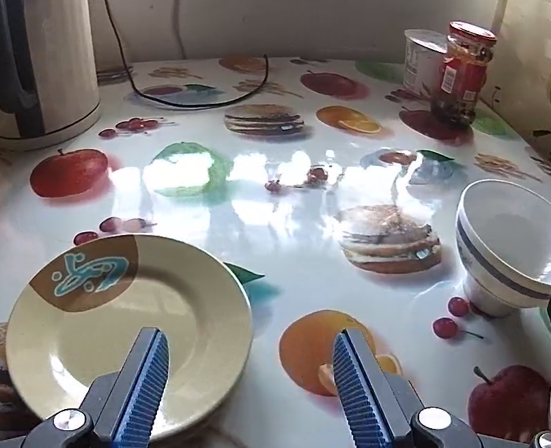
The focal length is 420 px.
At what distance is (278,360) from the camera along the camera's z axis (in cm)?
25.6

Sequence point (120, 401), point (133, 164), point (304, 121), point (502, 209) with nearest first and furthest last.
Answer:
point (120, 401) < point (502, 209) < point (133, 164) < point (304, 121)

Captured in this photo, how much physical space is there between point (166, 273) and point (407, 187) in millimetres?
258

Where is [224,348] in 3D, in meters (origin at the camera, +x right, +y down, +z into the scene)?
(-0.028, 0.070, 0.227)

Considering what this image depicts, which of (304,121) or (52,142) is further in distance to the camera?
(304,121)

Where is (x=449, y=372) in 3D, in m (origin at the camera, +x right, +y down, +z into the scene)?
(0.120, 0.100, 0.256)

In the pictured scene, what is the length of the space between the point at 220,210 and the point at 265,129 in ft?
0.494

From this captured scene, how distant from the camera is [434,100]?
1.734ft

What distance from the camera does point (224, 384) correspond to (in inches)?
8.16

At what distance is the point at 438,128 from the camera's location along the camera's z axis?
20.43 inches

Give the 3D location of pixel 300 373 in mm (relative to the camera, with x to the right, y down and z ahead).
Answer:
(17, 93, 251)

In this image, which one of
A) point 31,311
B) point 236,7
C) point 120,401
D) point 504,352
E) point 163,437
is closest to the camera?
point 120,401

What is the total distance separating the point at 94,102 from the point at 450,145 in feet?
1.428

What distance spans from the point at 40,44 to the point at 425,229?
16.26 inches

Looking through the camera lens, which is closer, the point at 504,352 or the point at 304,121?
the point at 504,352

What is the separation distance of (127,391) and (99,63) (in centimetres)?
63.9

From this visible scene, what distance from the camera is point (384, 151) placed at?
0.456 meters

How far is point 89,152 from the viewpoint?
0.410m

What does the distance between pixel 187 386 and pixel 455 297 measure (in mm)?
214

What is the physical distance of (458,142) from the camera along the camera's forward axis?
1.627 feet

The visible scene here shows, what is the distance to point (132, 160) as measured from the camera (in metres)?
0.402

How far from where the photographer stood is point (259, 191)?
38.0 cm

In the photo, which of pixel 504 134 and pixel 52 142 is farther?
pixel 504 134
